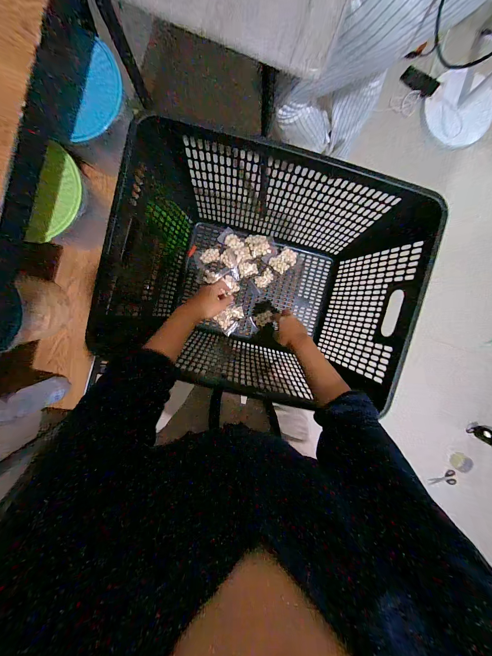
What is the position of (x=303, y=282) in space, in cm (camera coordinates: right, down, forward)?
(17.3, -13.9, 73.5)

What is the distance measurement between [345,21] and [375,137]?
48.70 inches

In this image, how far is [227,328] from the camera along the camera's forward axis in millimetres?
722

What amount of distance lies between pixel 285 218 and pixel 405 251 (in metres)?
0.28

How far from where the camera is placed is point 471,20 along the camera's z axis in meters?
1.05

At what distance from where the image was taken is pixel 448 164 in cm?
132.3

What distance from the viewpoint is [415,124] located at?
125.5cm

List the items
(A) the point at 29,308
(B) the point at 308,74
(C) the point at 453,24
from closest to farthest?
(B) the point at 308,74 < (A) the point at 29,308 < (C) the point at 453,24

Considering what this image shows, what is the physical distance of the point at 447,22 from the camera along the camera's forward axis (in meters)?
1.07

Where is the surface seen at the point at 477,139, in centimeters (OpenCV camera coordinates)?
(109.6, -89.3, 114.7)

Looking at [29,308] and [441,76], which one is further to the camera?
[441,76]

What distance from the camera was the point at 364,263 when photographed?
23.93 inches

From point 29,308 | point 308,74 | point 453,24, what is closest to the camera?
point 308,74

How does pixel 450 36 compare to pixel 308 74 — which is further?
pixel 450 36

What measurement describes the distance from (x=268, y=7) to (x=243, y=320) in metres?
0.62

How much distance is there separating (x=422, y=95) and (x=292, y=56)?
4.222 feet

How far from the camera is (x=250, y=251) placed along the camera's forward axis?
27.59 inches

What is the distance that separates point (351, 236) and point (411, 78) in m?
1.28

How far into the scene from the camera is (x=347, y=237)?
2.027 ft

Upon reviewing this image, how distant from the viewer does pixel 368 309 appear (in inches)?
22.20

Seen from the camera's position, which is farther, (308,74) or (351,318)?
(351,318)

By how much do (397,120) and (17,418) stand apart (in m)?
2.03

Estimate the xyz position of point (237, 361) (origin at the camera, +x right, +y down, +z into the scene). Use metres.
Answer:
(-0.021, 0.080, 0.578)
